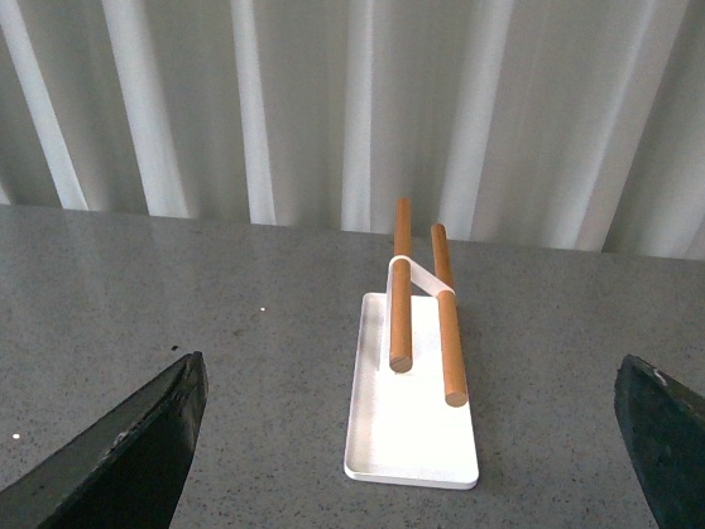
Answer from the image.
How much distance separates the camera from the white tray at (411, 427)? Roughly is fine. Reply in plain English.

About 44 centimetres.

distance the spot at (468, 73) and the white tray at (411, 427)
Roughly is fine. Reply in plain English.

That's roughly 43 centimetres.

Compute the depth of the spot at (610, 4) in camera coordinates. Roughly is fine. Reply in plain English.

Close to 57 centimetres.

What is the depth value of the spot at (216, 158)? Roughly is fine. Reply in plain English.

I'd estimate 76 centimetres.

